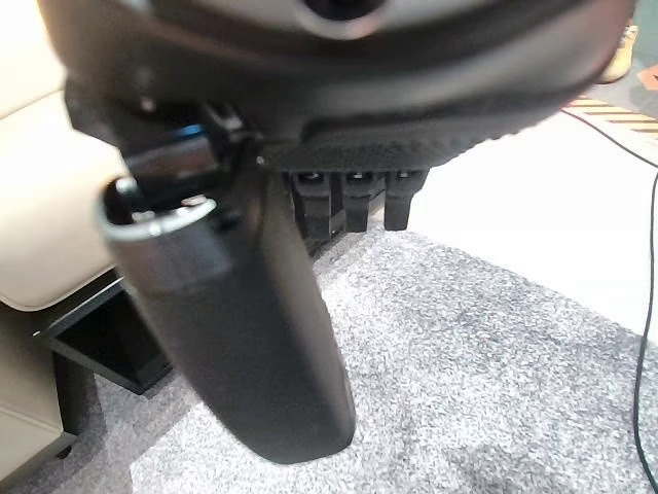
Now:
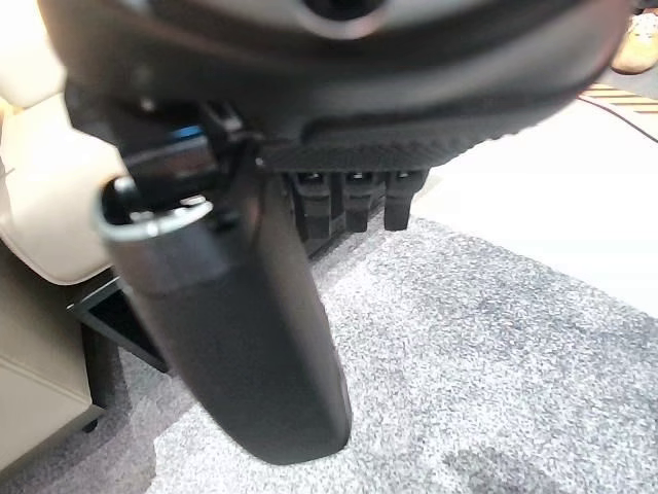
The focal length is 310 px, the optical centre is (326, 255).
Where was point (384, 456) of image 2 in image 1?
[364, 476]
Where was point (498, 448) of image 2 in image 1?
[476, 463]
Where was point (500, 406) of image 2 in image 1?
[478, 420]
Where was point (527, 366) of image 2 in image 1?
[505, 379]
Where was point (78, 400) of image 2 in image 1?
[48, 429]
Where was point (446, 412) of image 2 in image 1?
[426, 428]
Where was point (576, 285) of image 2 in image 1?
[551, 296]
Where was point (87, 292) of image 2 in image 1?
[54, 318]
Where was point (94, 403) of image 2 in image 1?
[65, 431]
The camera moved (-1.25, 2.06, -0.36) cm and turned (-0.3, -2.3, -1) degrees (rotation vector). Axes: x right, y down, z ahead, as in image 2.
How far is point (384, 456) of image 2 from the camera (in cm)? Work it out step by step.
Same point in image 1: (364, 476)
Lens distortion: small
With the camera's turn undone = (364, 476) rotated by (0.3, 2.3, 1) degrees = (373, 476)
Shift in y = 476 - 456 = 20 px
Pixels from centre = 476 - 255 = 221 px
Depth = (focal length * move down - pixels from centre * move ahead) / shift = (310 * 2.06 - 221 * (-0.36)) / 20 = (638.6 - (-79.56)) / 20 = 718.16 / 20 = 35.9 cm
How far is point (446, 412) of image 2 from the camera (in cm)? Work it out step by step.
Same point in image 1: (426, 428)
Lens distortion: small
With the camera's turn undone = (426, 428) rotated by (0.3, 2.3, 1) degrees = (437, 430)
Shift in y = 430 - 412 = 18 px
Pixels from centre = 430 - 255 = 175 px
Depth = (focal length * move down - pixels from centre * move ahead) / shift = (310 * 2.06 - 175 * (-0.36)) / 18 = (638.6 - (-63)) / 18 = 701.6 / 18 = 39.0 cm
